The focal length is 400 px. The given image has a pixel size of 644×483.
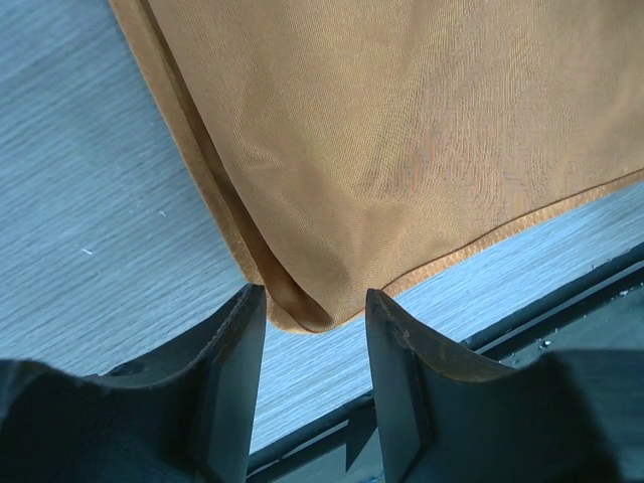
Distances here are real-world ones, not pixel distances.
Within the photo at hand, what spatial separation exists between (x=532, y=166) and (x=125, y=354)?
22.2 centimetres

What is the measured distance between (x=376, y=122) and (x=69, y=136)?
11.4 centimetres

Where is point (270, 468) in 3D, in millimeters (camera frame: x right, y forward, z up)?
(-39, 287, -165)

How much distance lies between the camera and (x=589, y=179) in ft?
0.69

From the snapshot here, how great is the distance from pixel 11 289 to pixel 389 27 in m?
0.18

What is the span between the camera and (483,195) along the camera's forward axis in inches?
7.74

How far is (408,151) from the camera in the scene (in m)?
0.17

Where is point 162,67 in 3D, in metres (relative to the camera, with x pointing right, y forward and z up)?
(-0.054, 0.132, 0.059)

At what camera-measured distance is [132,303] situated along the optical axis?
0.18 meters

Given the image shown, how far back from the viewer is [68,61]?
126mm

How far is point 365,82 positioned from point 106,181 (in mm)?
106

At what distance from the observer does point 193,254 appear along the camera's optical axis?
174 mm

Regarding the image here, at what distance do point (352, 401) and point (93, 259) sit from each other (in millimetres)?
188

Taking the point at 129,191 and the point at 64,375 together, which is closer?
the point at 64,375

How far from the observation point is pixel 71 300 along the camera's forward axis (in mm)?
171

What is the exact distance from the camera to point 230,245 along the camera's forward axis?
0.534ft

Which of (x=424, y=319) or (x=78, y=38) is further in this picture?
(x=424, y=319)

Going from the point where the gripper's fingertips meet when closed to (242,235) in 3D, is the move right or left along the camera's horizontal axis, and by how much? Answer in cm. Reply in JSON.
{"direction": "left", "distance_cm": 3.0}

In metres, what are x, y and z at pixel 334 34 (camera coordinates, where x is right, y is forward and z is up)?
(0.004, 0.140, 0.075)

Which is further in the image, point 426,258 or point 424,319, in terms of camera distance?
point 424,319

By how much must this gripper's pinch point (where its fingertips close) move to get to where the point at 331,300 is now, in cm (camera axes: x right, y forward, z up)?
(0.7, 3.7, -0.8)

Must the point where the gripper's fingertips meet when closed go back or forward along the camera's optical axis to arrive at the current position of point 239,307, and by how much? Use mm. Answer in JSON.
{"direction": "back", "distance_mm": 32}

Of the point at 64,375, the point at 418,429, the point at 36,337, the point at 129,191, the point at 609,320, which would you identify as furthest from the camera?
the point at 609,320

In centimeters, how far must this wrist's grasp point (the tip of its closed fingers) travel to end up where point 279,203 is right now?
3.9

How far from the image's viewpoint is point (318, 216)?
170 millimetres

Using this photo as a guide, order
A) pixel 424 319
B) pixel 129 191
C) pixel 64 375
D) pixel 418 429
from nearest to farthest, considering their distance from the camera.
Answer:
pixel 64 375 < pixel 418 429 < pixel 129 191 < pixel 424 319

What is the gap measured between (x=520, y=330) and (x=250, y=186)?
22.4 centimetres
